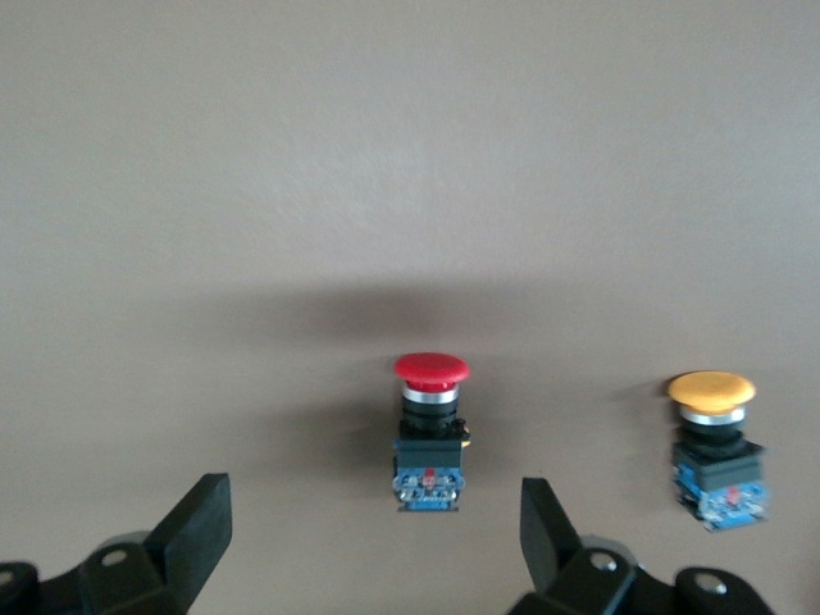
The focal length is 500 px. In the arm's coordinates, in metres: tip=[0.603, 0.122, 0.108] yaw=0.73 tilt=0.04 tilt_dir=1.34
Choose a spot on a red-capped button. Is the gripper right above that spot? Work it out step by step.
Red-capped button: at (428, 372)
Where the gripper would land: (385, 398)
Error right in the picture: about 0.023 m
Error up in the picture: about 0.018 m
Picture right, in the arm's axes = (cos(yaw), sin(yaw)) = (cos(0.73), sin(0.73)) = (0.745, 0.667)
Picture up, in the arm's axes = (-sin(yaw), cos(yaw)) = (-0.667, 0.745)
Move = error right * picture right + error up * picture up = 0.023 * (0.745, 0.667) + 0.018 * (-0.667, 0.745) = (0.005, 0.029) m
Goal = tip + move = (0.603, 0.122) + (0.005, 0.029) = (0.608, 0.151) m
Length of the move = sqrt(0.005^2 + 0.029^2) = 0.029 m
Lined up (within 0.02 m)? 0.029 >= 0.02, so no
